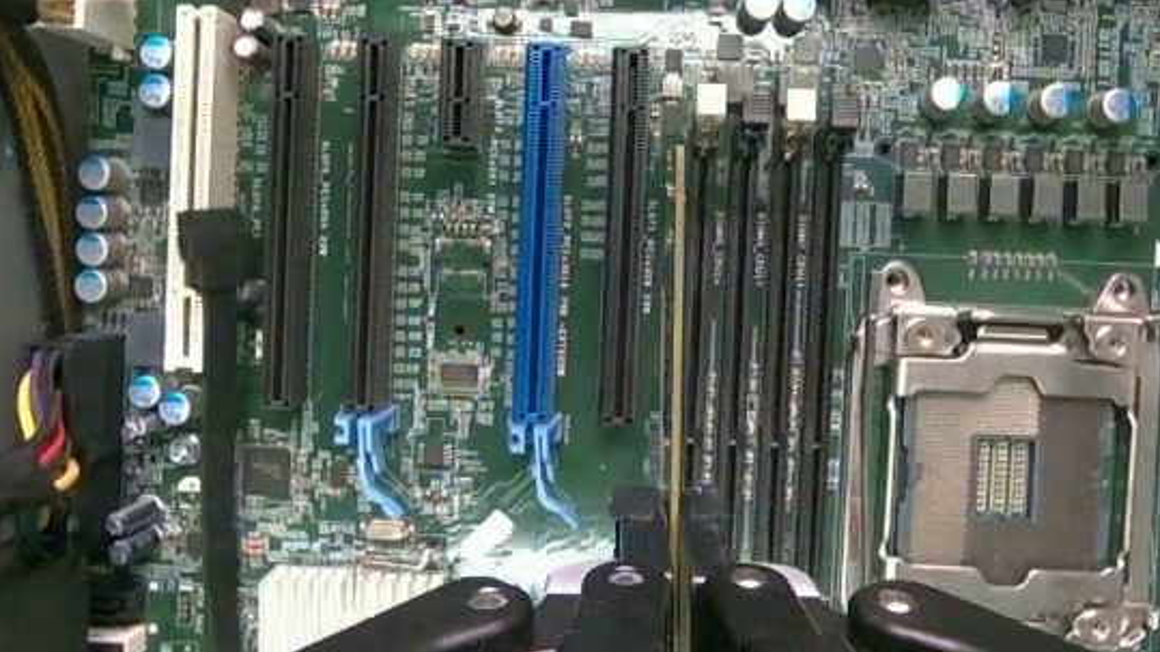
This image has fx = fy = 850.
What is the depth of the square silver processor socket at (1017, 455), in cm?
21.0
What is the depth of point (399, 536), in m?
0.209
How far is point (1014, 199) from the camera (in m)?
0.201
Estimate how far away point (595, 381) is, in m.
0.210
